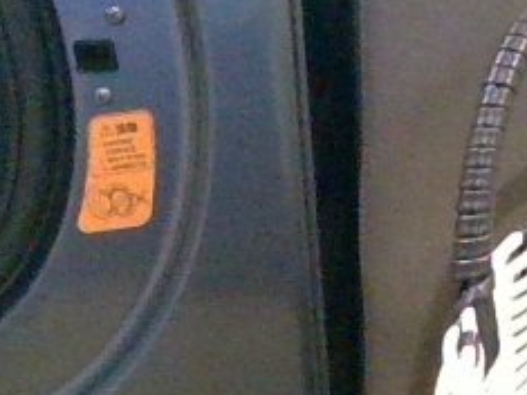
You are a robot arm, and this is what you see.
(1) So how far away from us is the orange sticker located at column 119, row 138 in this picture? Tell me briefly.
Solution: 41.1 cm from the camera.
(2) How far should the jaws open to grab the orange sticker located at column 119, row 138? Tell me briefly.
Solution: roughly 3.1 cm
